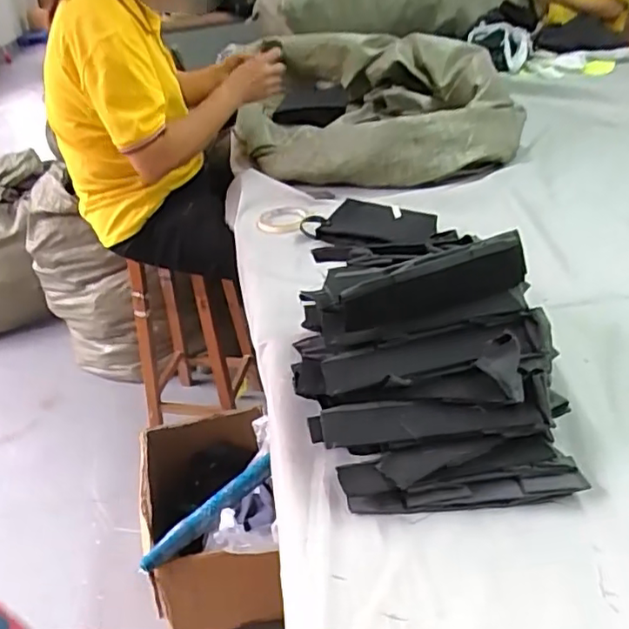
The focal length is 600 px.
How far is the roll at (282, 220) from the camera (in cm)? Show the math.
Edge pixels: (257, 222), (306, 217)
Real span: about 8.8 cm
Span in pixels = sqrt((306 - 257)^2 + (222 - 217)^2) = 49 px
Distance from the camera = focal length * real span / span in pixels = 600 * 8.8 / 49 = 107.8 cm
